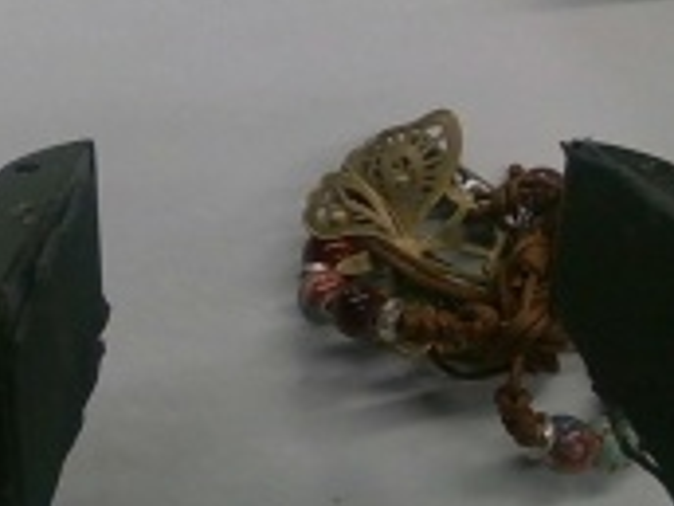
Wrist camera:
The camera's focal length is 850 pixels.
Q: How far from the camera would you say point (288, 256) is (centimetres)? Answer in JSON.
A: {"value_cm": 14.3}
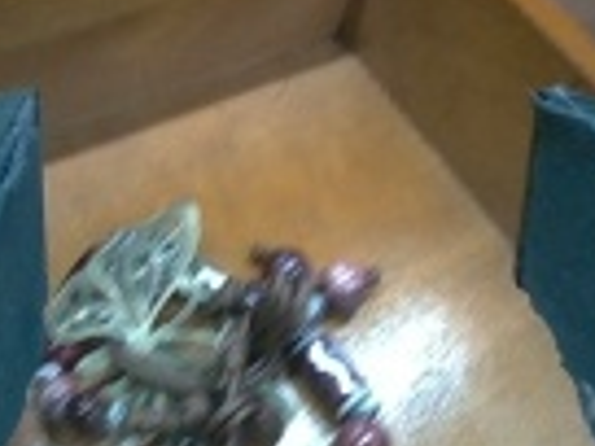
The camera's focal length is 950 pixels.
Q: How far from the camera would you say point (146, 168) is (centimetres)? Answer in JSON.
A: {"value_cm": 20.8}
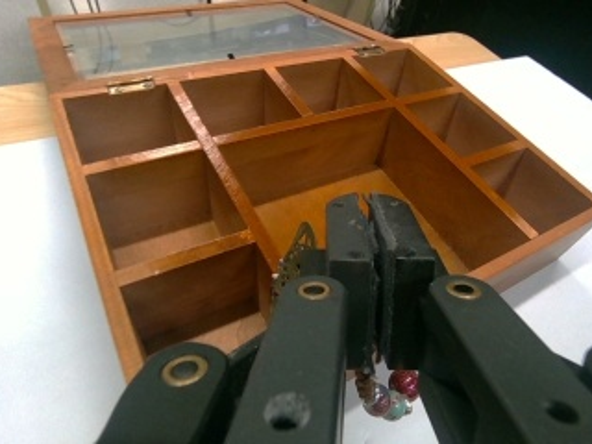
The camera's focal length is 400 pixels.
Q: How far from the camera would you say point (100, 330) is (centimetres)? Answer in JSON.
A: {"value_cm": 19.5}
